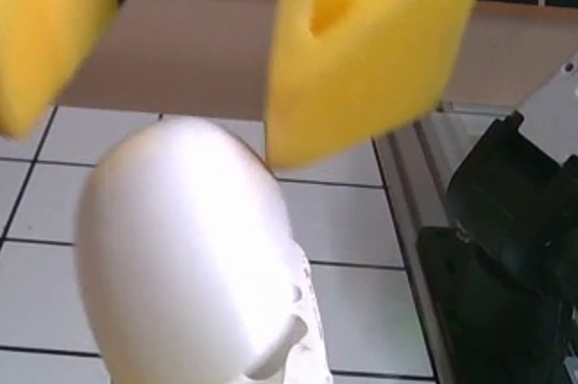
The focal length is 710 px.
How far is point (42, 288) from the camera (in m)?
0.485
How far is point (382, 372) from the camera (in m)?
0.445
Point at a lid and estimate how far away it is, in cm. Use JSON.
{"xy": [183, 234], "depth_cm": 6.5}
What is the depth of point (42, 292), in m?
0.482
